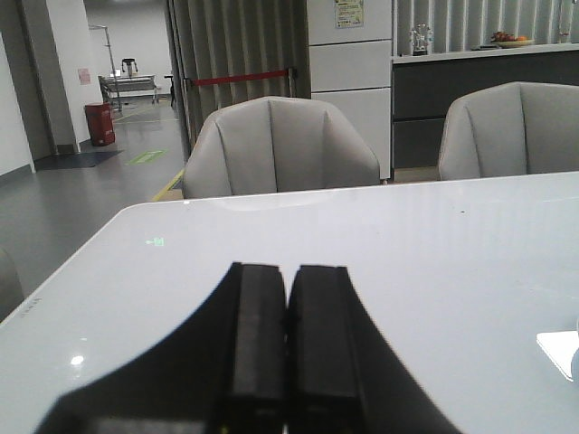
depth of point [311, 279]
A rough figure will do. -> 10 cm
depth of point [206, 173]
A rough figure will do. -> 110 cm
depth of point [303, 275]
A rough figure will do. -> 11 cm
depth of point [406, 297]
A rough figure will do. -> 49 cm
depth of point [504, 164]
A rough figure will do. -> 108 cm
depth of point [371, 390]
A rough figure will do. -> 7 cm
